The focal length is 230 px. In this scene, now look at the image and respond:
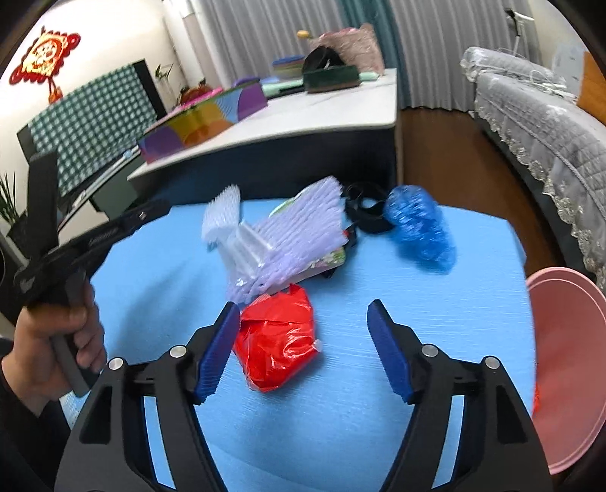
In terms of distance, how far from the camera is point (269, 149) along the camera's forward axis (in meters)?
0.268

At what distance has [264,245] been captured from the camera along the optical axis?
211mm

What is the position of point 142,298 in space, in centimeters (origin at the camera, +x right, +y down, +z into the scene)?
(-22.3, 7.0, 26.2)

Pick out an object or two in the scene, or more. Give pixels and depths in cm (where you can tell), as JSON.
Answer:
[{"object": "blue cover", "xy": [418, 227], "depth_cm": 18.2}, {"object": "black band", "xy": [365, 218]}, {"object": "pink bin", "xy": [564, 379]}, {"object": "purple net", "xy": [299, 235]}, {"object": "crumpled red plastic bag", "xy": [278, 343], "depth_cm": 14.6}]

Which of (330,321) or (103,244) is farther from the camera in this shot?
(330,321)

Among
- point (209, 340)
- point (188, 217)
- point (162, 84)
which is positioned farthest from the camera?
point (162, 84)

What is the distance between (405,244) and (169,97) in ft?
6.722

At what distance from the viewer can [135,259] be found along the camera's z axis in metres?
0.344

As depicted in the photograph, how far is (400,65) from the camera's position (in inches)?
51.28

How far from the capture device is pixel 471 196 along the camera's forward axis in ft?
2.221

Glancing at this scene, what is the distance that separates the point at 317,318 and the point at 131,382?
149mm

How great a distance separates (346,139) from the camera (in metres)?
0.227

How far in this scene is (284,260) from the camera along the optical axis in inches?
7.51

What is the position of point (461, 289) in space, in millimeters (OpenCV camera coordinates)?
(136, 35, 164)

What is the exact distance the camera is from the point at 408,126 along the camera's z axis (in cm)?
125.7

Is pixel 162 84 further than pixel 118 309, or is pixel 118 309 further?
pixel 162 84

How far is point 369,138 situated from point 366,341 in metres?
0.195

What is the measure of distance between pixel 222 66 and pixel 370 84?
5.933ft
